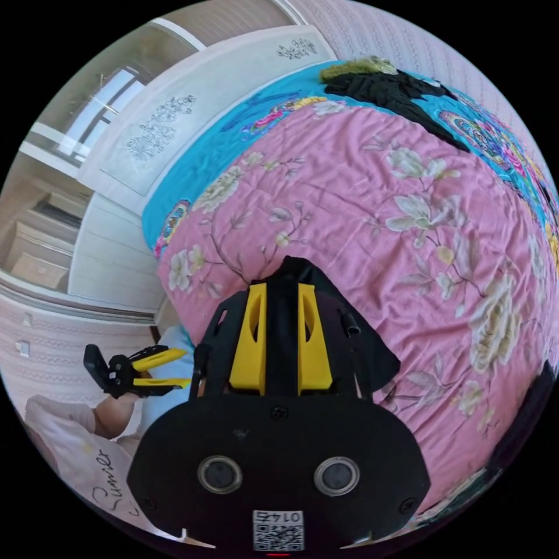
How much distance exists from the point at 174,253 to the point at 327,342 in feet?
1.496

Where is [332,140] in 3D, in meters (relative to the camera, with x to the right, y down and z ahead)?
(0.117, -0.310, 0.261)

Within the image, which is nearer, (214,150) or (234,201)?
(234,201)

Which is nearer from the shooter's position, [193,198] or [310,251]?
[310,251]

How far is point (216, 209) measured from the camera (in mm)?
353

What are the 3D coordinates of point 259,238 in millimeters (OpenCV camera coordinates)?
(-33, -81, 280)

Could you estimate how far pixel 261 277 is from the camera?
0.863 feet

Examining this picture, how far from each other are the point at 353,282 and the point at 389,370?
12.7 cm

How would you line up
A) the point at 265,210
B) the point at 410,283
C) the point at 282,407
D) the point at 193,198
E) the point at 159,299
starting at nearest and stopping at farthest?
1. the point at 282,407
2. the point at 410,283
3. the point at 265,210
4. the point at 193,198
5. the point at 159,299

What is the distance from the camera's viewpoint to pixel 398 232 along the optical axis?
19.6 cm

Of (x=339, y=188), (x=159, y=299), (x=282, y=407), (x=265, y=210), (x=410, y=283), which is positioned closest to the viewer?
(x=282, y=407)

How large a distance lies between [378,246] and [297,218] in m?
0.138

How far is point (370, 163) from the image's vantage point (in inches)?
8.80

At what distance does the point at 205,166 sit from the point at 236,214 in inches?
13.91

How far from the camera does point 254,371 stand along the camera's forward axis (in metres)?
0.063

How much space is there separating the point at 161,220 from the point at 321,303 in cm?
68.9

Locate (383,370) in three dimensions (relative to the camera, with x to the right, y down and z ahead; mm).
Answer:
(130, 106, 162)

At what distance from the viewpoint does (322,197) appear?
250 mm

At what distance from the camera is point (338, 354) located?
0.068 metres

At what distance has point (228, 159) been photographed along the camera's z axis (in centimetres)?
42.0

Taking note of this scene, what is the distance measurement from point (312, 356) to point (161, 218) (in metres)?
0.714

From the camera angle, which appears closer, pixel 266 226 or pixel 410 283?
pixel 410 283

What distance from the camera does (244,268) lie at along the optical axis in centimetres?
28.0
